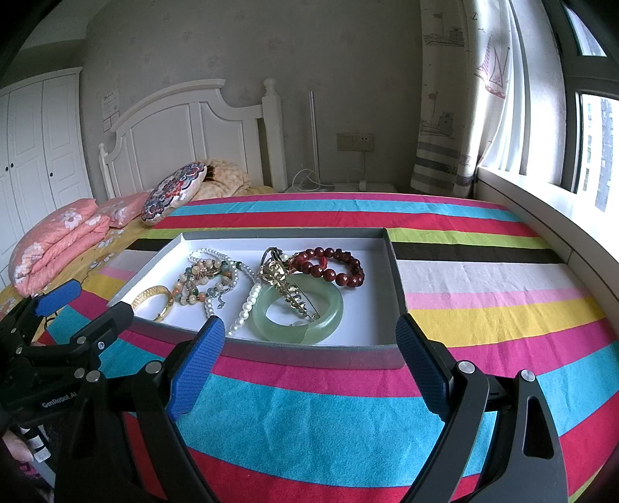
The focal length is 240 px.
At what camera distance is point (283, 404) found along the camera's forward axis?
138 millimetres

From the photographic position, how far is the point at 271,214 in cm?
43.6

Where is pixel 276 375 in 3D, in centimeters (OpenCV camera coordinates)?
(-2.7, 8.9, 15.9)

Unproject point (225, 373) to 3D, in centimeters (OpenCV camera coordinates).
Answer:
(-6.7, 9.2, 16.1)

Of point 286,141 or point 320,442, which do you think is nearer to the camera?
point 320,442

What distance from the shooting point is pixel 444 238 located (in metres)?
0.312

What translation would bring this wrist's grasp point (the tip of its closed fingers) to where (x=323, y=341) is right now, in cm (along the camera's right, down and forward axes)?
(0.8, 3.2, 5.0)

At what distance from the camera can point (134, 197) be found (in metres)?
1.191

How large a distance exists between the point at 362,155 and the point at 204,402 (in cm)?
113.9

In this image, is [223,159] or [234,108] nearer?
[234,108]

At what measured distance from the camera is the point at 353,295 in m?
0.225

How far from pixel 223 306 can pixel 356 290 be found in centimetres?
13.4

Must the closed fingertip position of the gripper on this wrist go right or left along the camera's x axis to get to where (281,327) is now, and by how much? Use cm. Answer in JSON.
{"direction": "left", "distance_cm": 2.4}

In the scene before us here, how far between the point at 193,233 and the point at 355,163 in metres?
0.949

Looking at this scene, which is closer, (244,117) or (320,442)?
(320,442)

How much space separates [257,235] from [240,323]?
0.484ft

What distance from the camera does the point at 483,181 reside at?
1.702 feet

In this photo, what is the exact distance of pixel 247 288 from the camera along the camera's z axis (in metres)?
0.247

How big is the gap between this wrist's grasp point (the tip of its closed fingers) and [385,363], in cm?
6.6

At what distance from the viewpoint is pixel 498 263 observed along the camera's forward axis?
9.70 inches

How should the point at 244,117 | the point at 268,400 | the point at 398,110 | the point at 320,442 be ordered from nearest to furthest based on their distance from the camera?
the point at 320,442, the point at 268,400, the point at 398,110, the point at 244,117

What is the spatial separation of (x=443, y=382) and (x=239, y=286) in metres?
0.225

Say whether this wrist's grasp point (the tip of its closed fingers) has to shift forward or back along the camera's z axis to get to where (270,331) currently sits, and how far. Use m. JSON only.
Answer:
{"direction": "forward", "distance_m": 0.048}

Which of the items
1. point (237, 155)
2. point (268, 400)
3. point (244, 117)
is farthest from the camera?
point (237, 155)

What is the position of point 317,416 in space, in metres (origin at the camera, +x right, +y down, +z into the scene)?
(0.003, 0.105, 0.129)

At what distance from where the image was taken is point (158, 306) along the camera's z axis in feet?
0.738

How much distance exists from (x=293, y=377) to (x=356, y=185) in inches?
40.71
